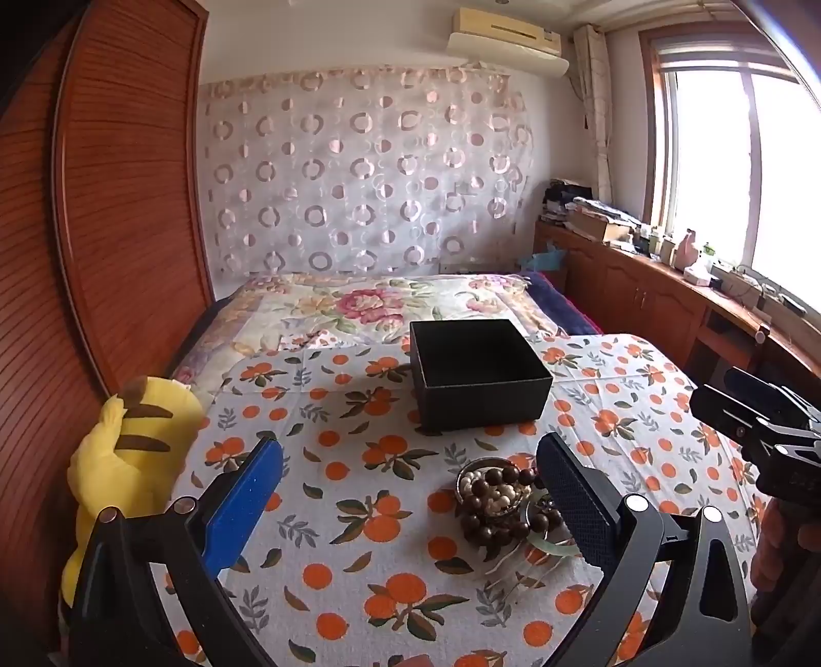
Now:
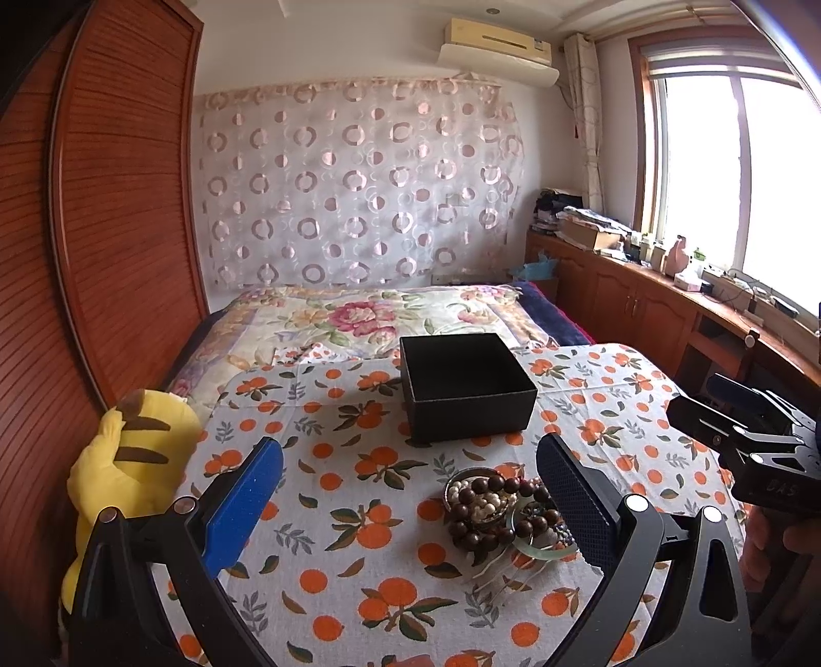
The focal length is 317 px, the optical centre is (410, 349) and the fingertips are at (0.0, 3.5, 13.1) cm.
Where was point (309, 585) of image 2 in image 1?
[313, 580]
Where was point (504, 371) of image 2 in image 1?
[517, 358]
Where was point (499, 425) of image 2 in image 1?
[512, 413]
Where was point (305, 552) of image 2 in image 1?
[309, 546]
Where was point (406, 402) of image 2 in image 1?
[416, 389]
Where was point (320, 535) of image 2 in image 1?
[325, 527]
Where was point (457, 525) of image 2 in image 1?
[469, 518]
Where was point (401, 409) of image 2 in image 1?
[411, 396]
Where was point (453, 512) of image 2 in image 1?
[466, 504]
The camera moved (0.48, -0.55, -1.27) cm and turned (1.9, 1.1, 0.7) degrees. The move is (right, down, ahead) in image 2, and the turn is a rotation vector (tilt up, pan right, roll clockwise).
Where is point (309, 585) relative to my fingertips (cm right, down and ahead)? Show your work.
Match in image 1: (313, 580)
Lens distortion: too large to triangulate
Estimated depth ≈ 17.6 cm
Right of the camera ≈ -7.4 cm
Down from the camera ≈ 17.4 cm
Offset = (right, down, depth) - fingertips = (-7.4, 17.4, 17.6) - (0.0, 3.5, 13.1) = (-7.4, 13.9, 4.5) cm
Between the fingers? no
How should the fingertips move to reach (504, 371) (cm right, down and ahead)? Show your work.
Match in image 1: (517, 358)
Lens distortion: small
Without the rotation = (517, 358) rotated by (-1.9, -1.1, -0.7) degrees = (511, 367)
Parallax in x = 511 - 504 = 7 px, too small to triangulate
Estimated depth ≈ 37.0 cm
Right of the camera ≈ 11.4 cm
Down from the camera ≈ 2.6 cm
Offset = (right, down, depth) - fingertips = (11.4, 2.6, 37.0) - (0.0, 3.5, 13.1) = (11.4, -0.9, 23.9) cm
Between the fingers? no
